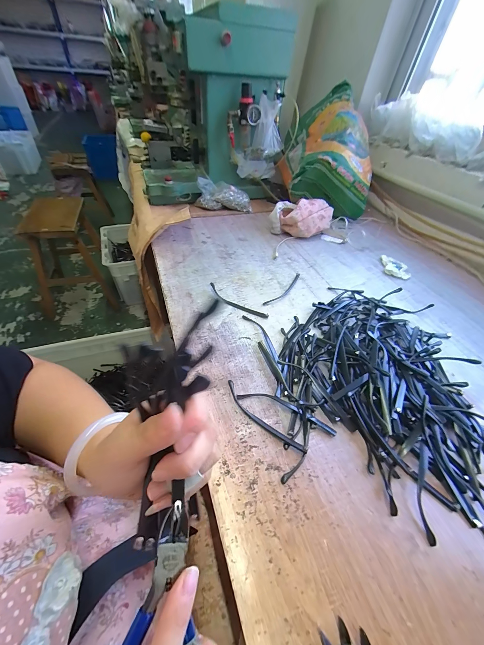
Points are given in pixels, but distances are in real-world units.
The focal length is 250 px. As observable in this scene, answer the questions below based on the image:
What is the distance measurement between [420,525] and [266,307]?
366mm

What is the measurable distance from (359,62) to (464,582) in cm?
155.6

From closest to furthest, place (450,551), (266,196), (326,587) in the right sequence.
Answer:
1. (326,587)
2. (450,551)
3. (266,196)

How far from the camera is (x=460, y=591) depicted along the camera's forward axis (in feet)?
0.768

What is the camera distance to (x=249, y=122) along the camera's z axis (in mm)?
653

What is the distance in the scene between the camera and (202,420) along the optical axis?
151 mm

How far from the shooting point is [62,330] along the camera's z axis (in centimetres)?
139.7

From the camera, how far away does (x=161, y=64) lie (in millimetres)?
648

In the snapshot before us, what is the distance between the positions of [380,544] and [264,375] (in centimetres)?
22.3

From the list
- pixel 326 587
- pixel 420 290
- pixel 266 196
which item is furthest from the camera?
pixel 266 196

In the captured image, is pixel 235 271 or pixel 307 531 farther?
pixel 235 271

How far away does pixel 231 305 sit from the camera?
488 mm

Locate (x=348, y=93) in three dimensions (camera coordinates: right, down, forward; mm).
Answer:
(343, -739, 791)

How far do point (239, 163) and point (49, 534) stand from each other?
868 mm

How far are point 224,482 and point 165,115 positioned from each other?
1.615 m

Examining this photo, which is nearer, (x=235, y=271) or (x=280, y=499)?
(x=280, y=499)

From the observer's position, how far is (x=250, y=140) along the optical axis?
28.00 inches

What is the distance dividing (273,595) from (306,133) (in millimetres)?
1138

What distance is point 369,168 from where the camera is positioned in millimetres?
723

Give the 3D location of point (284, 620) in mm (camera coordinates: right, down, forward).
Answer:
(37, 260, 214)

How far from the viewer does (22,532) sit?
6.30 inches

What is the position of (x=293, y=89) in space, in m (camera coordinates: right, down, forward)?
(0.213, -0.965, 1.015)

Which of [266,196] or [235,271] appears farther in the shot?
[266,196]
